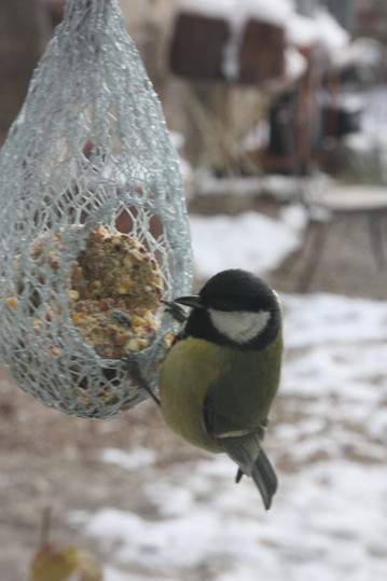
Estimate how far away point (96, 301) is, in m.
1.15
